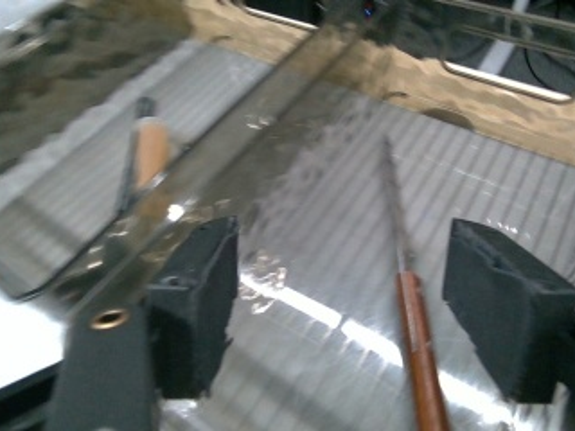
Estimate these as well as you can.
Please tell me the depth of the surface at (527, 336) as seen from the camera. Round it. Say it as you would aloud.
Seven centimetres
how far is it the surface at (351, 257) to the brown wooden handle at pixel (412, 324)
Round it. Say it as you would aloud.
Five centimetres
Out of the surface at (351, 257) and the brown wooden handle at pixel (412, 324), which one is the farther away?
The surface at (351, 257)
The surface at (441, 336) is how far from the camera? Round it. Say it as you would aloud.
Nineteen centimetres
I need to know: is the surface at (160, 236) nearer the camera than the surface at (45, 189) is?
Yes
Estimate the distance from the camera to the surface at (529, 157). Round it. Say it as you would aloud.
Twenty-four centimetres
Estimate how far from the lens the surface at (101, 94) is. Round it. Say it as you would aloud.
Thirty-one centimetres
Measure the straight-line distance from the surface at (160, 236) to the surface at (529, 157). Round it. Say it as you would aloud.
Twenty-three centimetres
